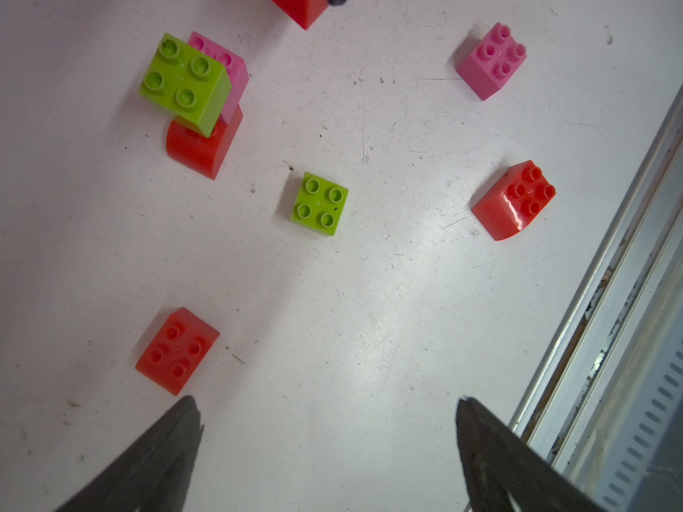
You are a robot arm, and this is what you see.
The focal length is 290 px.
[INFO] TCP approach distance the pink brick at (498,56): 176 mm.
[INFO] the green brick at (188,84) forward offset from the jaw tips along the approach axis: 99 mm.
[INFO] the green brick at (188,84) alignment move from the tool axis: Left: 67 mm, then up: 94 mm.
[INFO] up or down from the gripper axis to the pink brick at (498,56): Up.
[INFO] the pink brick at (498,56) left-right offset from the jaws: Right: 123 mm.
